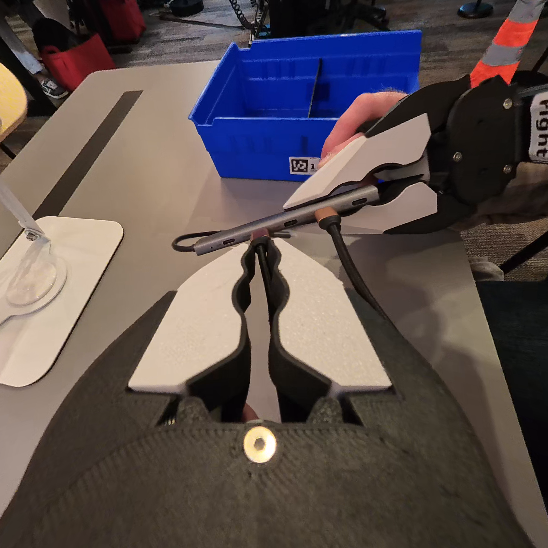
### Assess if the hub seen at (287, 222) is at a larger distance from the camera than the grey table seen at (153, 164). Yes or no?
no

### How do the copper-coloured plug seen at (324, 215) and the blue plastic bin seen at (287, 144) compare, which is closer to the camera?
The copper-coloured plug is closer.

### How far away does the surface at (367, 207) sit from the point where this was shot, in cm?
About 17.0 centimetres.

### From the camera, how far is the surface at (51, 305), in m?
Approximately 0.310 metres.

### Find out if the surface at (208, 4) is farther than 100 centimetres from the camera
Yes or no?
yes

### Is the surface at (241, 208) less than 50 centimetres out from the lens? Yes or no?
yes

